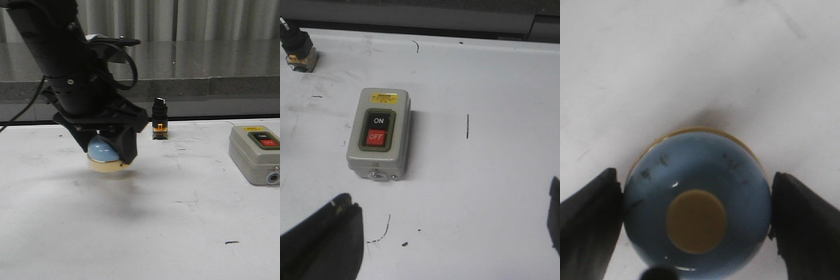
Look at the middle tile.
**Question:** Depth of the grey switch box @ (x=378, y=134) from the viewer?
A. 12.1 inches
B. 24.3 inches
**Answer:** A

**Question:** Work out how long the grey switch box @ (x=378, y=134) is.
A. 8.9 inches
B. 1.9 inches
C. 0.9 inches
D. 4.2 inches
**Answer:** D

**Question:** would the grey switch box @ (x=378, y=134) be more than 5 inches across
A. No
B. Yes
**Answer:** A

